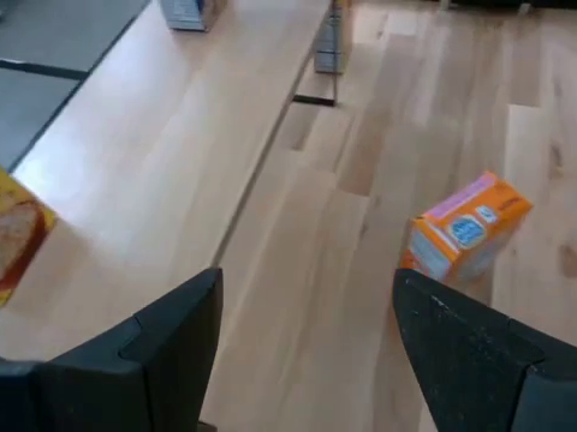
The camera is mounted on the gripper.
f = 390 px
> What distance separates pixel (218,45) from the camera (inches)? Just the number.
14.3
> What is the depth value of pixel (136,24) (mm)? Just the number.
393
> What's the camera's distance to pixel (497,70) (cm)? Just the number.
51.4
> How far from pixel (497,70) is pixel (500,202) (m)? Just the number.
0.327
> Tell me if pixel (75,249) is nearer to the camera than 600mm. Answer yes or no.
yes
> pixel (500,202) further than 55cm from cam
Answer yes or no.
no
